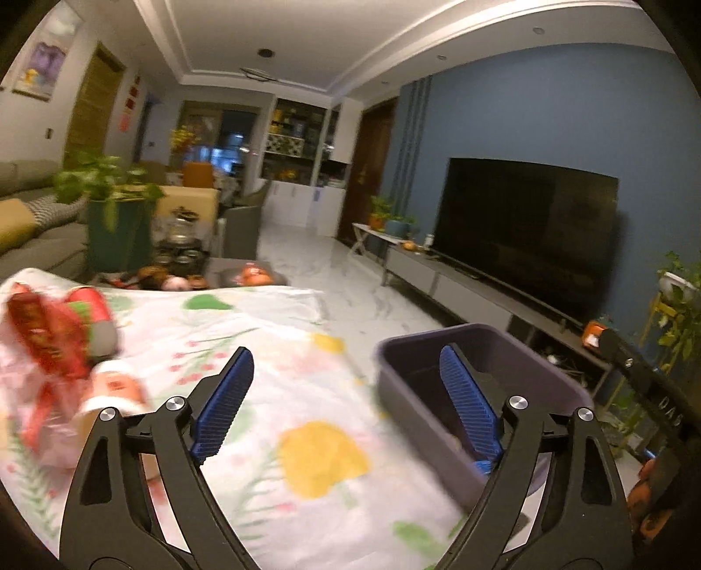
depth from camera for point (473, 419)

7.5cm

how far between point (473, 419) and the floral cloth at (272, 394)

19.0cm

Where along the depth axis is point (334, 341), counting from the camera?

34.0cm

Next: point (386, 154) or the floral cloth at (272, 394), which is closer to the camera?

the floral cloth at (272, 394)

